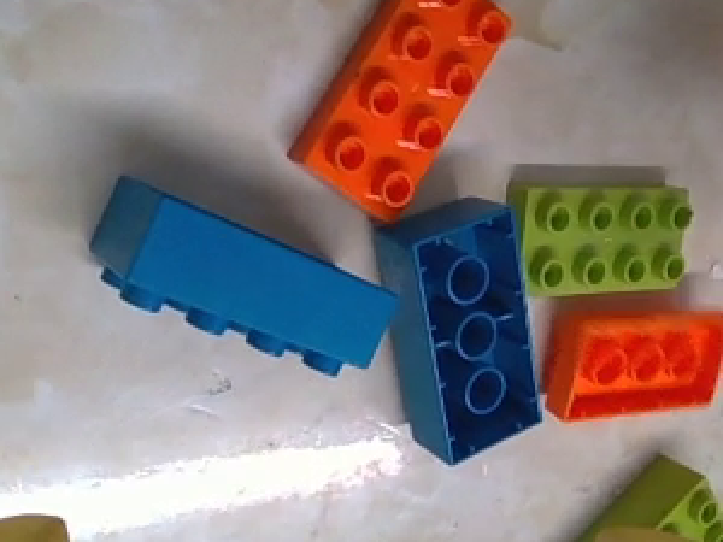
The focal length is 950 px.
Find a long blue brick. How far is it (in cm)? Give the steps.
Pixel: (242, 273)
Opposite edges: (96, 225), (378, 346)
Size in the image = √((378 - 96)² + (346 - 225)²) = 307 px
Actual size ≈ 7.0 cm
Distance from the camera = focal length × actual size / size in the image = 950 × 7.0 / 307 = 21.7 cm
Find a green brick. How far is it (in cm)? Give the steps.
Pixel: (606, 237)
Opposite edges: (601, 189), (601, 292)
Size in the image = 292 - 189 = 103 px
Actual size ≈ 3.0 cm
Distance from the camera = focal length × actual size / size in the image = 950 × 3.0 / 103 = 27.7 cm
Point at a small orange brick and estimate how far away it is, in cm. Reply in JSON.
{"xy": [637, 362], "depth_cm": 28.4}
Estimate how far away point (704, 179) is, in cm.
30.8
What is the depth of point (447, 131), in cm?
24.7
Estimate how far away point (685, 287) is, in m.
0.313
